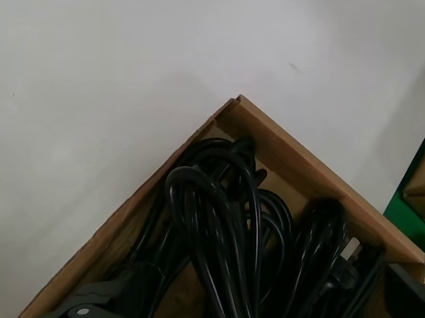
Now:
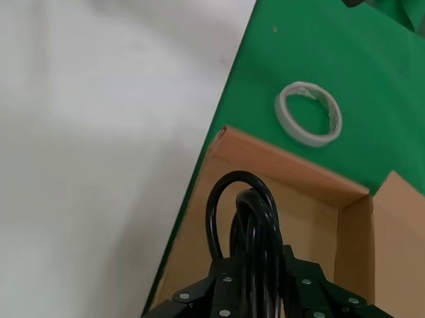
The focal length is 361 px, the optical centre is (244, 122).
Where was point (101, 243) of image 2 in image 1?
[405, 74]
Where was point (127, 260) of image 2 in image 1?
[420, 94]
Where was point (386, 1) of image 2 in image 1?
out of view
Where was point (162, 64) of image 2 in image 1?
out of view
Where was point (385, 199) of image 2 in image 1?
out of view
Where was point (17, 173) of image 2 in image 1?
out of view
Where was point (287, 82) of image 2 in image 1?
out of view
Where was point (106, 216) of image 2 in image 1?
[410, 57]
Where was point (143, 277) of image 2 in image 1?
out of view
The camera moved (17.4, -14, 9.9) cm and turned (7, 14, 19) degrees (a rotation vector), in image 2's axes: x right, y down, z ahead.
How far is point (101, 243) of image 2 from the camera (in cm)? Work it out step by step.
Same point in image 1: (405, 74)
Lens distortion: small
Corrected for the turn = (405, 74) rotated by (-7, -14, -19) degrees = (293, 88)
Parallax in x = 293 - 101 = 192 px
Pixels from centre = 293 - 244 = 49 px
Depth = (focal length * move right - pixels from centre * move ahead) / parallax = (361 * 17.4 - 49 * 9.9) / 192 = (6281.4 - 485.1) / 192 = 5796.3 / 192 = 30.2 cm
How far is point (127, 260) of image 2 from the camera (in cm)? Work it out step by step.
Same point in image 1: (420, 94)
Lens distortion: small
Corrected for the turn = (420, 94) rotated by (-7, -14, -19) degrees = (311, 101)
Parallax in x = 311 - 127 = 184 px
Pixels from centre = 311 - 244 = 67 px
Depth = (focal length * move right - pixels from centre * move ahead) / parallax = (361 * 17.4 - 67 * 9.9) / 184 = (6281.4 - 663.3) / 184 = 5618.1 / 184 = 30.5 cm
